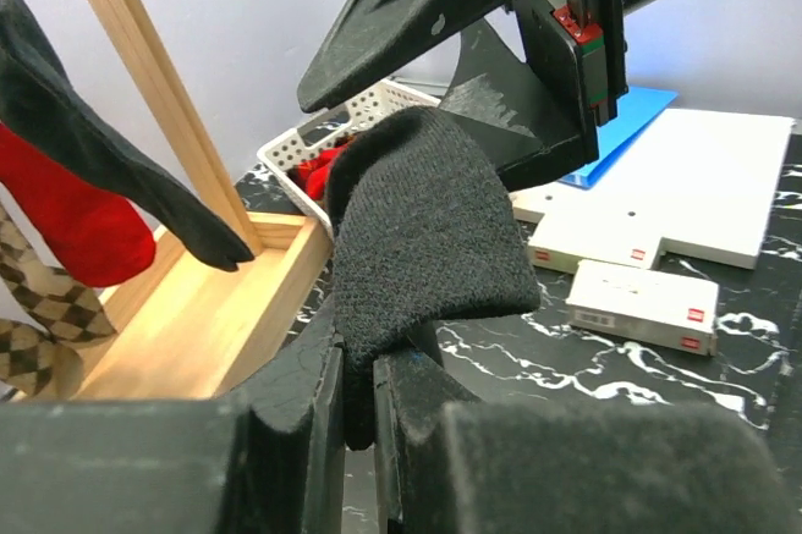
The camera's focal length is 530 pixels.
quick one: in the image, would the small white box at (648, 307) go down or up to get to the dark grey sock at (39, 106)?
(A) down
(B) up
(B)
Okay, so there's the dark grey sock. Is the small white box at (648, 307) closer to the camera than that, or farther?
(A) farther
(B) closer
(A)
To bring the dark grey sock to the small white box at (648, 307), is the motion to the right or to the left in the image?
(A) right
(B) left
(A)
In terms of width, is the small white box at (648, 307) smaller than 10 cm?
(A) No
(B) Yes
(B)
